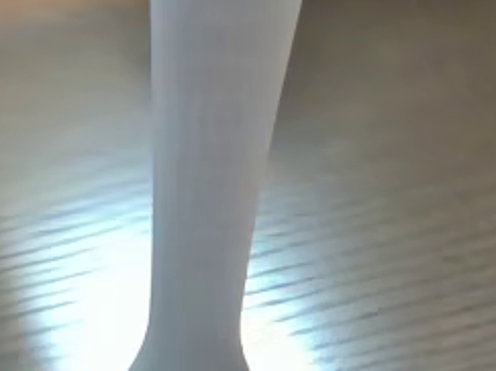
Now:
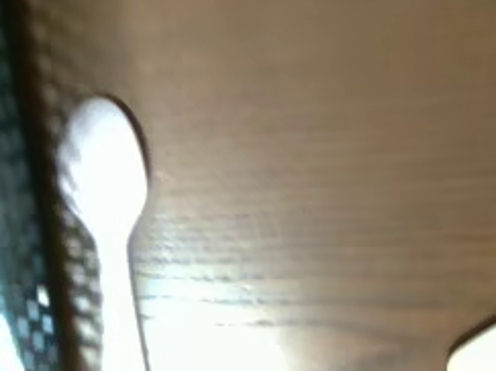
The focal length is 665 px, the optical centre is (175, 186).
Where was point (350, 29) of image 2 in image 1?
[264, 164]
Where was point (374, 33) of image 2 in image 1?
[298, 163]
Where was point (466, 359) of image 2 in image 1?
out of view
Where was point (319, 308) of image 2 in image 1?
out of view
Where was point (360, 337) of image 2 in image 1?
out of view
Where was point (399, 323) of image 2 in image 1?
out of view
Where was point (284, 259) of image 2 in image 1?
out of view
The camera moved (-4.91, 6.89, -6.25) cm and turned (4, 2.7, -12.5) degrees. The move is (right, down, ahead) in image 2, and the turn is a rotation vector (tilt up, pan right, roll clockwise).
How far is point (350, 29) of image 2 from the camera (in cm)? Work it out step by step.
In image 1: (264, 164)
Lens distortion: small
With the camera's turn undone = (264, 164) rotated by (-4, -2.7, 12.5) degrees = (230, 226)
Parallax in y = 226 - 29 = 197 px
Pixels from centre = 226 - 186 = 40 px
Depth = (focal length · move down - pixels from centre · move ahead) / parallax = (665 · 6.89 - 40 · (-6.25)) / 197 = (4581.85 - (-250)) / 197 = 4831.85 / 197 = 24.5 cm
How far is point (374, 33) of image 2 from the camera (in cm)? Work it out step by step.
In image 1: (298, 163)
Lens distortion: small
With the camera's turn undone = (298, 163) rotated by (-4, -2.7, 12.5) degrees = (263, 233)
Parallax in y = 233 - 33 = 200 px
Pixels from centre = 233 - 186 = 47 px
Depth = (focal length · move down - pixels from centre · move ahead) / parallax = (665 · 6.89 - 47 · (-6.25)) / 200 = (4581.85 - (-293.75)) / 200 = 4875.6 / 200 = 24.4 cm
